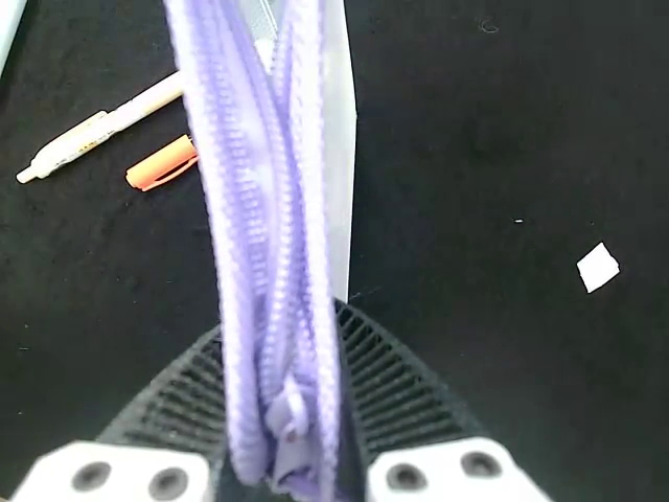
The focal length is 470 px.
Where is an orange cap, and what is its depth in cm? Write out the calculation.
Pixel: (162, 163)
Edges: (154, 152), (170, 179)
Span in pixels = √((170 - 154)² + (179 - 152)²) = 31 px
True span ≈ 1.7 cm
Depth = focal length × true span / span in pixels = 470 × 1.7 / 31 = 25.8 cm
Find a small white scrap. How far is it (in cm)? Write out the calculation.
Pixel: (598, 268)
Edges: (581, 278), (612, 256)
Span in pixels = √((612 - 581)² + (278 - 256)²) = 38 px
True span ≈ 2.3 cm
Depth = focal length × true span / span in pixels = 470 × 2.3 / 38 = 28.4 cm
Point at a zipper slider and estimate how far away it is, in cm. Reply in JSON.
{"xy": [285, 411], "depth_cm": 10.1}
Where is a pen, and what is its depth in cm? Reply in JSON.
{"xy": [100, 126], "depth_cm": 26.2}
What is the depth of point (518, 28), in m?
0.279
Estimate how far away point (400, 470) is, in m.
0.078
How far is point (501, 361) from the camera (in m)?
0.283
